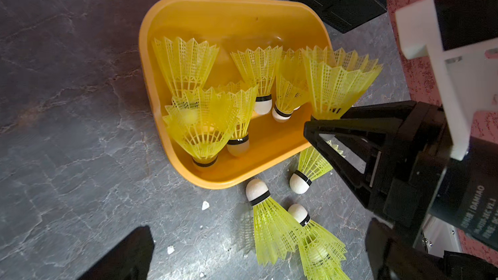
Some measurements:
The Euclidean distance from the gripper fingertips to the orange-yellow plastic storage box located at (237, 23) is 0.232 meters.
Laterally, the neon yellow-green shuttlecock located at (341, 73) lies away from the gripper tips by 0.062 meters right.
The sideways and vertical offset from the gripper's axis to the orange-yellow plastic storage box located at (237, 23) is 0.027 meters left and 0.051 meters up.
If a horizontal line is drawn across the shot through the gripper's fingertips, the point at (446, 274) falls below it.
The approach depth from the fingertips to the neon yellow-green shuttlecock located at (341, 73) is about 0.101 meters.
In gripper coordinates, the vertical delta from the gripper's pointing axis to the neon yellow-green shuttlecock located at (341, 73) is 0.033 meters up.
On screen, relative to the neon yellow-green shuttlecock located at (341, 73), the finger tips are lower.
